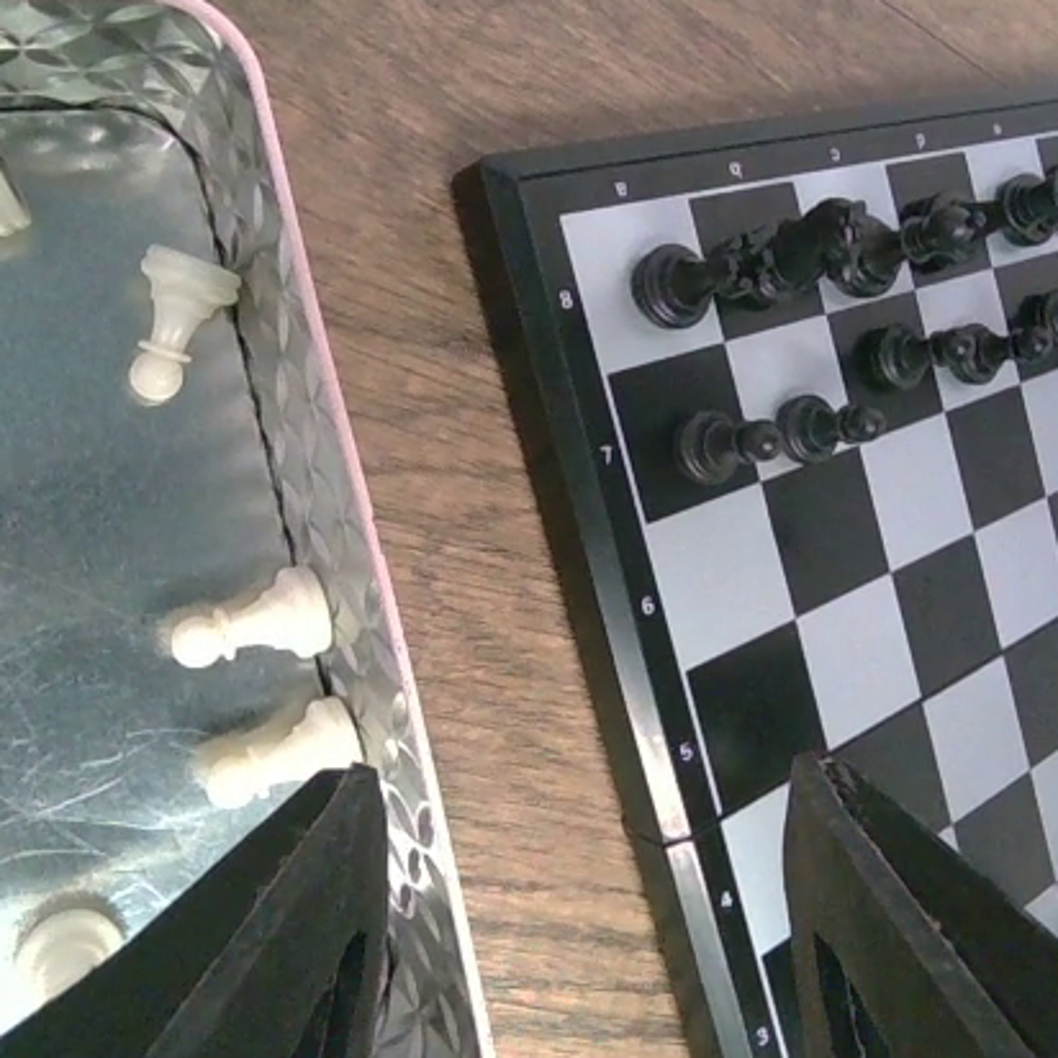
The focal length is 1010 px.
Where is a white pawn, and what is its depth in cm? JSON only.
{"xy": [193, 288], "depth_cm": 16.3}
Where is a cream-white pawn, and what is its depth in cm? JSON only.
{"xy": [283, 751], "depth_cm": 16.8}
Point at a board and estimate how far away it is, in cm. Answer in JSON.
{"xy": [1038, 602], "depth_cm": 26.7}
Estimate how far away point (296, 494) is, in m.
0.170
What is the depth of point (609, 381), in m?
0.204
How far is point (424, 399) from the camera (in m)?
0.201
